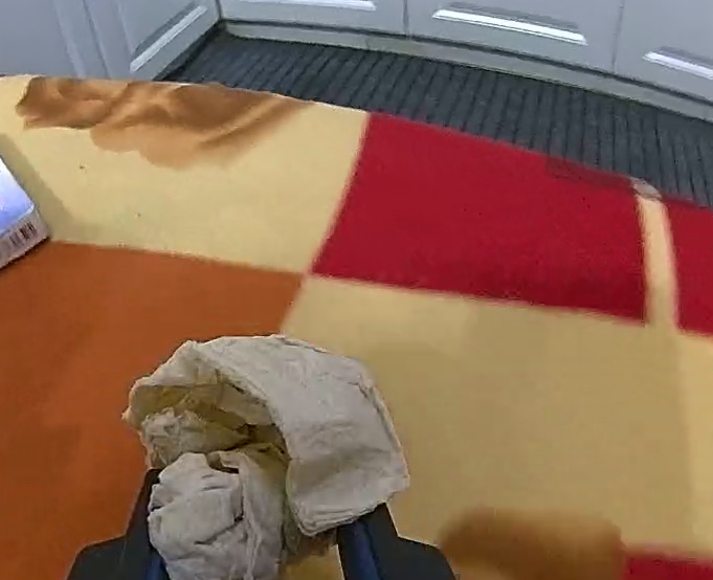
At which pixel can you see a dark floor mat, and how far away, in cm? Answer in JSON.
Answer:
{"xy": [558, 110], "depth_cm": 125.1}

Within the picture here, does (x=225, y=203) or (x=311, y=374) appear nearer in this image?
(x=311, y=374)

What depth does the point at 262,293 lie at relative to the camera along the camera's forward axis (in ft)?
0.76

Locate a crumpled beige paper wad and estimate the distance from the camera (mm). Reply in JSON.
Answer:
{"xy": [270, 455], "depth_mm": 102}

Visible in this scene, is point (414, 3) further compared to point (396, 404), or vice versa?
point (414, 3)

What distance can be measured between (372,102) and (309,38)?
0.30 metres

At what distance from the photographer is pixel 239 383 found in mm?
101

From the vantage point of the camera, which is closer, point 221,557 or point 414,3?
point 221,557

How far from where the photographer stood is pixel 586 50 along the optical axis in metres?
1.24

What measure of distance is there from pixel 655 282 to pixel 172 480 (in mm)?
202

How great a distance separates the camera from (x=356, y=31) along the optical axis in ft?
4.56

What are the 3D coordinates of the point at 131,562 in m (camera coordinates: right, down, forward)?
(-0.031, 0.039, 0.081)

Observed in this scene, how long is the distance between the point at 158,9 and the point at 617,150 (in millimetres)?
957

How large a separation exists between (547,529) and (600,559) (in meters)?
0.02

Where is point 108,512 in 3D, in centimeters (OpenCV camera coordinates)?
(-7.2, 6.6, 17.3)

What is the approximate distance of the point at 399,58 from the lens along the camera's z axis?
138.7cm

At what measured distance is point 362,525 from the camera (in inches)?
3.77

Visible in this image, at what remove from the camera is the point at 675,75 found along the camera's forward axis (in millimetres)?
1192

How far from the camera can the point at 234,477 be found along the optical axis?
96 mm
